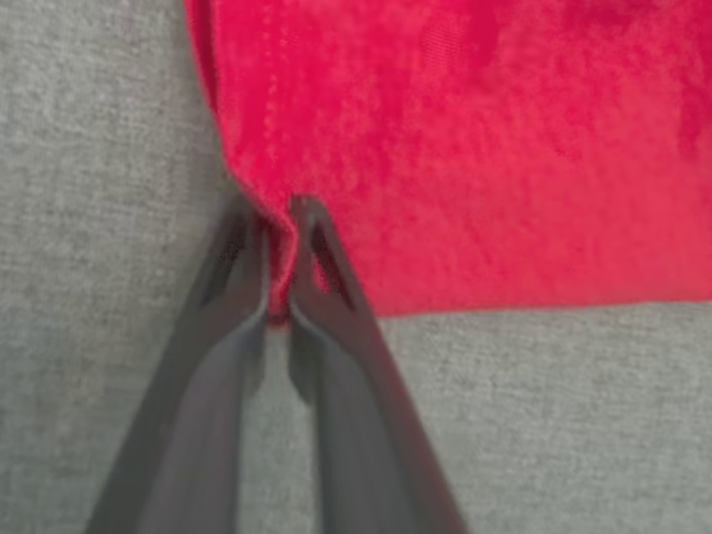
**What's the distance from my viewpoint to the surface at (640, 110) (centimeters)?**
Roughly 13 centimeters.

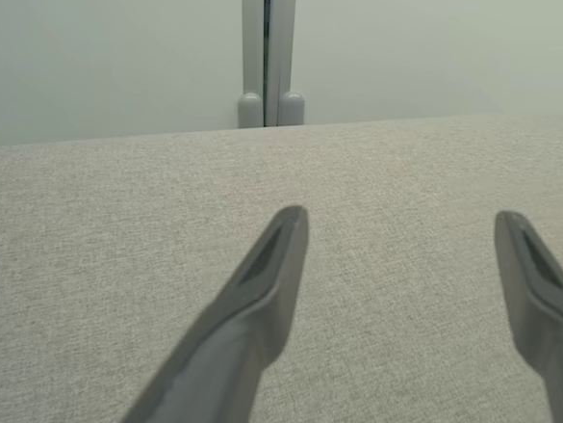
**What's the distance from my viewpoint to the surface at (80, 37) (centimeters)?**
Roughly 66 centimeters.

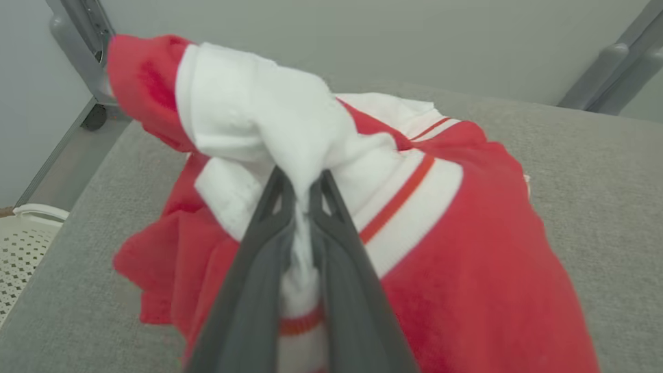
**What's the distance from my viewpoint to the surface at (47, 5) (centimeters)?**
Roughly 44 centimeters.

